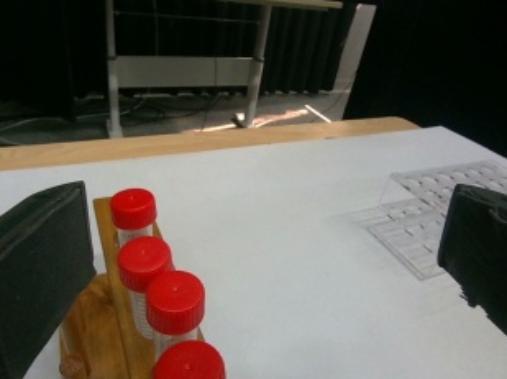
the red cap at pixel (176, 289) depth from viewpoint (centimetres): 12.5
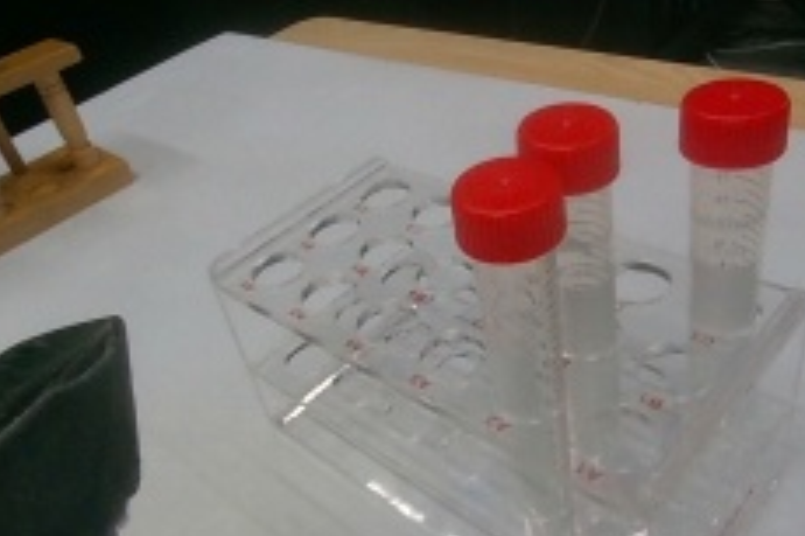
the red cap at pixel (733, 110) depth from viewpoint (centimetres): 14.6
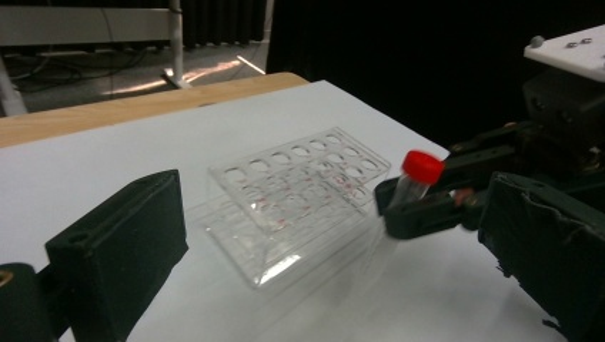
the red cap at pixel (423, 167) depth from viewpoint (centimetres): 16.6
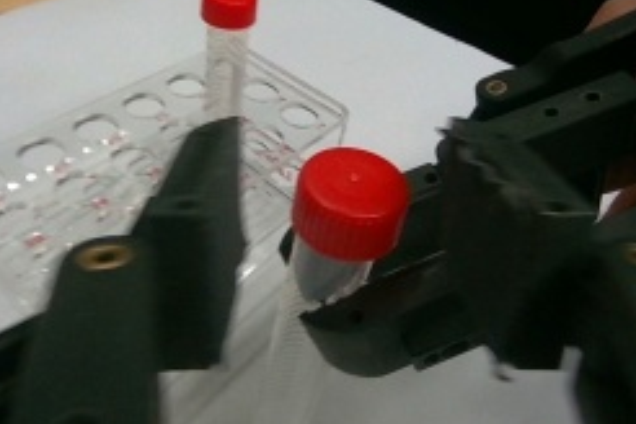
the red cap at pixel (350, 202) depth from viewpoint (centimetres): 10.0
